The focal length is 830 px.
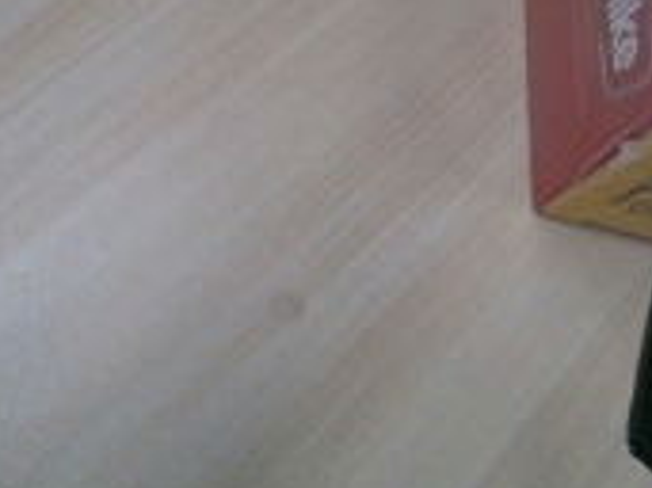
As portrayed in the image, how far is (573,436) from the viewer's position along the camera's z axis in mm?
154

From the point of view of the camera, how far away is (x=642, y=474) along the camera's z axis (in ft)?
0.512

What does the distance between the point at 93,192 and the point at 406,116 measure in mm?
65

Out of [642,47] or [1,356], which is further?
[642,47]

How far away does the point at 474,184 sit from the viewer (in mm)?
169

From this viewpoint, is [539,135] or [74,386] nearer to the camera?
[74,386]

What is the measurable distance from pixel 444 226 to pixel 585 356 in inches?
1.33

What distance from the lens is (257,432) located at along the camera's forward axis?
133 millimetres

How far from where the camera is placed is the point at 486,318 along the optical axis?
158mm

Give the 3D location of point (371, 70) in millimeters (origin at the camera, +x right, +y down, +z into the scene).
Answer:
(8, -35, 172)

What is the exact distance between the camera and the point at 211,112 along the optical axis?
15.4 centimetres

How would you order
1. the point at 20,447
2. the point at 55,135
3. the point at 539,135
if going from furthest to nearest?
the point at 539,135 > the point at 55,135 > the point at 20,447

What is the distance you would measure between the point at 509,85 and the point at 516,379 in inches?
2.50

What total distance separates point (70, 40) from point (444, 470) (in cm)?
10.1

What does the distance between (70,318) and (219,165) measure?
4.0 cm

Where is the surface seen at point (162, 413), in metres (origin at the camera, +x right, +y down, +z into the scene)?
(-0.026, 0.027, 0.129)

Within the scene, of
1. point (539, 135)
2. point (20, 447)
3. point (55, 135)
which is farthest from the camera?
point (539, 135)

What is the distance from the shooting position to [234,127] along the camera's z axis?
0.508ft

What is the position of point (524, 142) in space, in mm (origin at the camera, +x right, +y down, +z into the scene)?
(38, -20, 178)

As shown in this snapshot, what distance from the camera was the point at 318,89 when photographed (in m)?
0.165

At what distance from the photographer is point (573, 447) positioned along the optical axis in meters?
0.153

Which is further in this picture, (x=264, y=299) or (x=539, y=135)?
(x=539, y=135)

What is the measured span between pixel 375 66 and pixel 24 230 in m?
0.079
